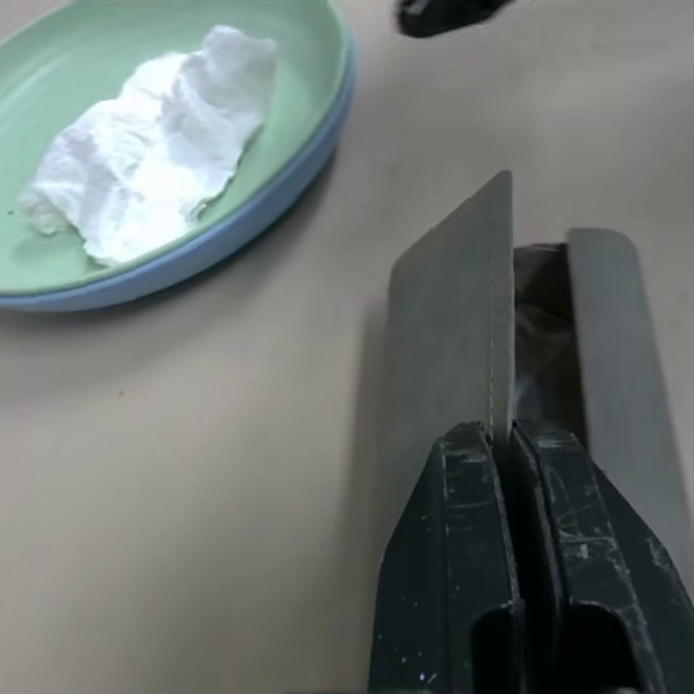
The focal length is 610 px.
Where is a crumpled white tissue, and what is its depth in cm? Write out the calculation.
Pixel: (147, 147)
Edge pixels: (72, 226), (277, 52)
Apparent size = sqrt((277 - 72)^2 + (226 - 52)^2) = 269 px
Real size ≈ 9.9 cm
Distance = focal length * real size / apparent size = 610 * 9.9 / 269 = 22.4 cm
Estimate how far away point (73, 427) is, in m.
0.19
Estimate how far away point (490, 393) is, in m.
0.11
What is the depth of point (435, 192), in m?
0.21
